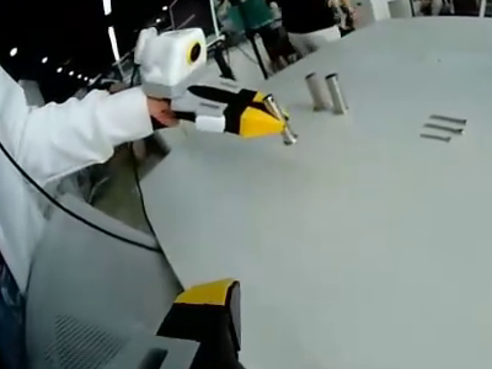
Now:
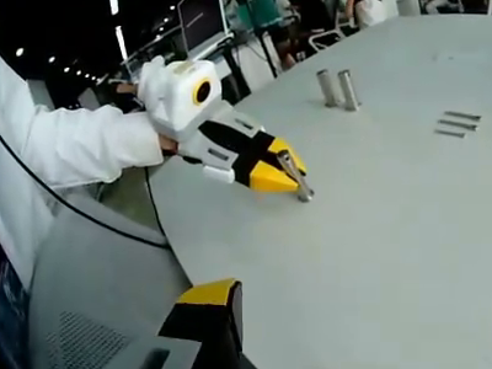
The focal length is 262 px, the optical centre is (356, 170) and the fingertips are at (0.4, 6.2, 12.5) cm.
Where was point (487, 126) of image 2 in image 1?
[474, 128]
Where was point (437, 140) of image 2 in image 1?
[423, 143]
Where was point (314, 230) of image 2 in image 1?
[305, 229]
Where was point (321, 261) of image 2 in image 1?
[312, 259]
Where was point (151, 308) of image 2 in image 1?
[144, 311]
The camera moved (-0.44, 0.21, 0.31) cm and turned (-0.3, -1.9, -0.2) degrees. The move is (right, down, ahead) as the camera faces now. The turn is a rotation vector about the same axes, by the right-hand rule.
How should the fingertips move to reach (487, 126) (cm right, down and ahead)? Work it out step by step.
Same point in image 1: (474, 128)
Lens distortion: too large to triangulate
Estimated depth ≈ 29.1 cm
Right of the camera ≈ 16.2 cm
Down from the camera ≈ -5.5 cm
From the fingertips = (right, down, depth) - fingertips = (16.2, -5.5, 29.1) - (0.4, 6.2, 12.5) = (15.8, -11.7, 16.6) cm
Between the fingers? no
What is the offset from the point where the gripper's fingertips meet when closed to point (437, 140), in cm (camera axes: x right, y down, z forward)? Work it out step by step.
Same point in image 1: (423, 143)
Lens distortion: small
Corrected for the turn = (423, 143) rotated by (0.3, 1.9, 0.2) degrees = (432, 142)
Disparity in x = 432 - 437 = -5 px, too small to triangulate
Estimated depth ≈ 29.5 cm
Right of the camera ≈ 9.5 cm
Down from the camera ≈ -3.6 cm
From the fingertips = (right, down, depth) - fingertips = (9.5, -3.6, 29.5) - (0.4, 6.2, 12.5) = (9.1, -9.8, 17.0) cm
Between the fingers? no
